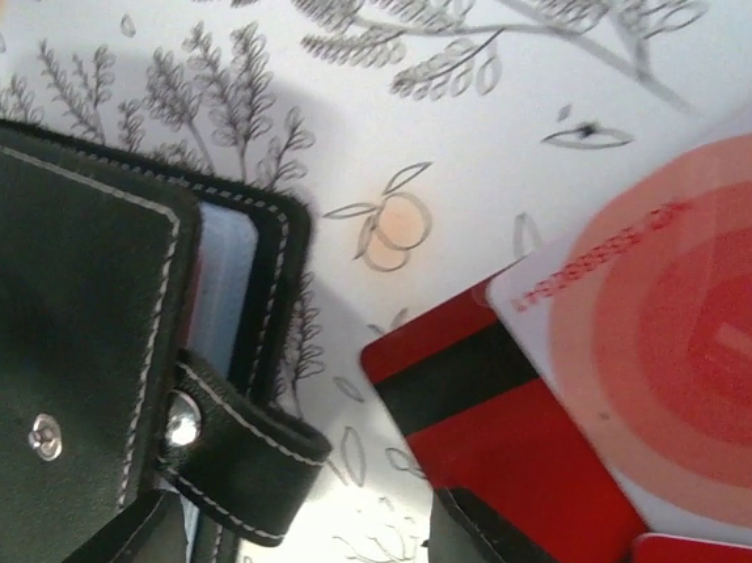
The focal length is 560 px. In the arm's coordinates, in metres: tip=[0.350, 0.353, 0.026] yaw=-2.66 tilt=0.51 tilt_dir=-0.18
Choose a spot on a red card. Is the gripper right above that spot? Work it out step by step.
Red card: pixel (498, 444)
Spot straight below the gripper: (344, 486)
Gap right in the picture ~ 0.028 m
Gap up in the picture ~ 0.012 m
Picture right, in the arm's axes = (cos(yaw), sin(yaw)) = (cos(-2.66), sin(-2.66)) = (-0.886, -0.463)
Picture up, in the arm's axes = (-sin(yaw), cos(yaw)) = (0.463, -0.886)
Move = gap right * picture right + gap up * picture up = 0.028 * (-0.886, -0.463) + 0.012 * (0.463, -0.886) = (-0.019, -0.024) m
Target = tip + move = (0.350, 0.353) + (-0.019, -0.024) = (0.331, 0.329) m
Length of the move = sqrt((-0.019)**2 + (-0.024)**2) = 0.031 m
Lined up (within 0.02 m)? 0.031 >= 0.02, so no
